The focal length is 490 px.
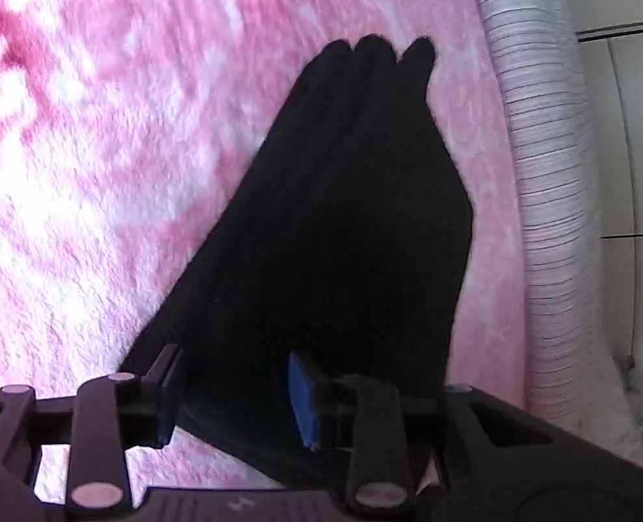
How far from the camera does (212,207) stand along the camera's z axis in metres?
0.221

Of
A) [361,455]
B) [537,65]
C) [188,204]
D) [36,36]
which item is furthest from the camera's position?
[537,65]

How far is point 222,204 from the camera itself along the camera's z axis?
0.738 ft

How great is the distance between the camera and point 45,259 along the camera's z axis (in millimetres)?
152

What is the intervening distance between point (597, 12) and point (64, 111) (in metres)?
2.303

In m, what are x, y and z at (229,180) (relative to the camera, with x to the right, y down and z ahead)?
(-0.044, -0.039, 0.229)

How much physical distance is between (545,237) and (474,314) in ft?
0.862

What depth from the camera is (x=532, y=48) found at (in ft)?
2.221

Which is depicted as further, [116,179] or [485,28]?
[485,28]

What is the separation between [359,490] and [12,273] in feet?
0.448

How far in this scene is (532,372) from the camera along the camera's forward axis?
81.6 centimetres

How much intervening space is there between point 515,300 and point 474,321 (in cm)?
19.5

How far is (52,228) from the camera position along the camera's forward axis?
15.4 centimetres

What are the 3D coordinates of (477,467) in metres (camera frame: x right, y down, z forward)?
(0.025, 0.032, 0.069)

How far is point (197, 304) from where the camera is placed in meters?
0.200

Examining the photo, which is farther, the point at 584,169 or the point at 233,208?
the point at 584,169

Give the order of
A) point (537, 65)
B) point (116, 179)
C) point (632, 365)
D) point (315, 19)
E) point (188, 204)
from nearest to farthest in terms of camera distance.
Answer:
1. point (116, 179)
2. point (188, 204)
3. point (315, 19)
4. point (537, 65)
5. point (632, 365)

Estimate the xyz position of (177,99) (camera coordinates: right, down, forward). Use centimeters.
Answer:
(-6.3, -7.3, 20.4)

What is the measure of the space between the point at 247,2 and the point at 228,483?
25.8cm

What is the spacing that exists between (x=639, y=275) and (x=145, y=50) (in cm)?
239.9

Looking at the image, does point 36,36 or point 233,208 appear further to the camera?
point 233,208

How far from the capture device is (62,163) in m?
0.156

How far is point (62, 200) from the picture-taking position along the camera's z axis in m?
0.157
